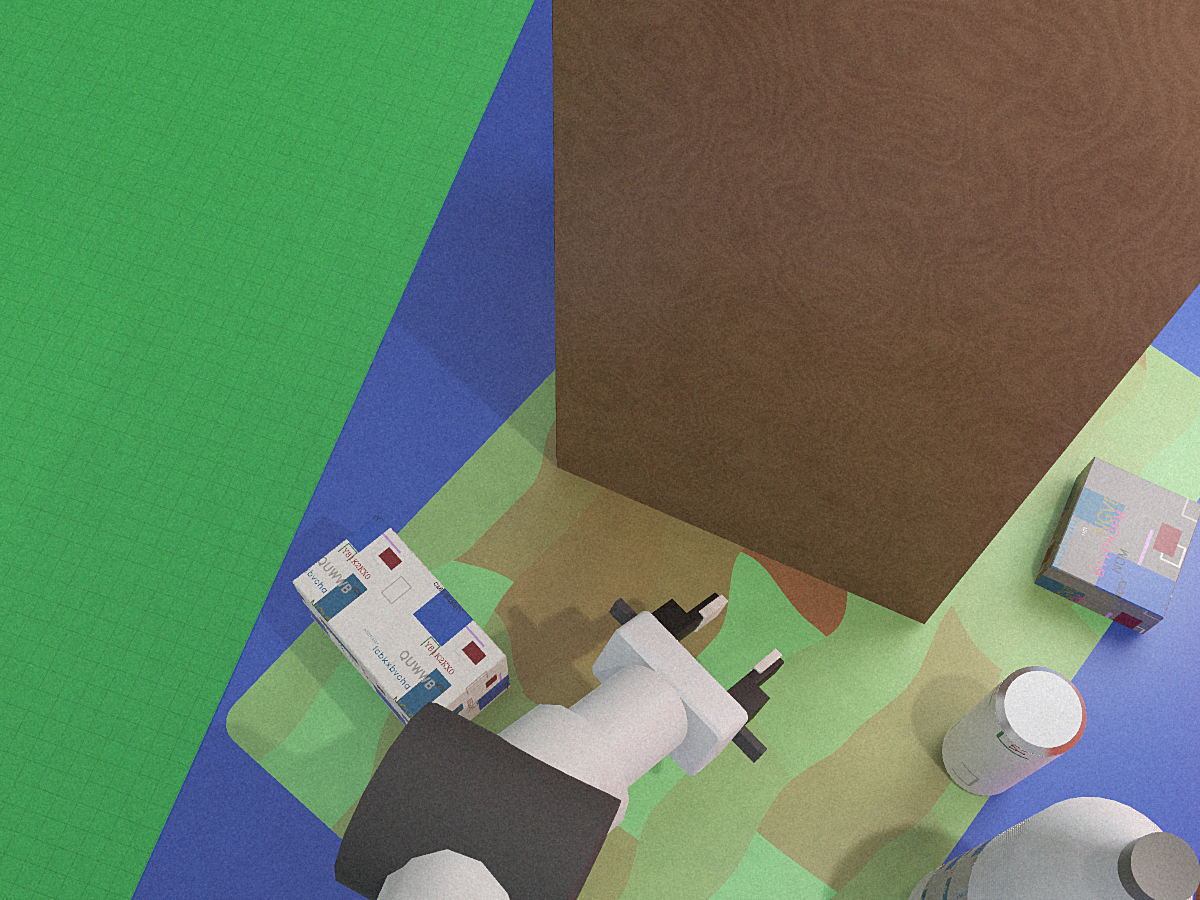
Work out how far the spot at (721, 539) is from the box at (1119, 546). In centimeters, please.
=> Around 27.1 centimeters, point to point.
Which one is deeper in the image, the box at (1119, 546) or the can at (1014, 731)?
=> The box is deeper.
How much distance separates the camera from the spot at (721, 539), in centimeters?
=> 98.9 centimeters or so.
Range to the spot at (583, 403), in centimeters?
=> It's 89.4 centimeters away.
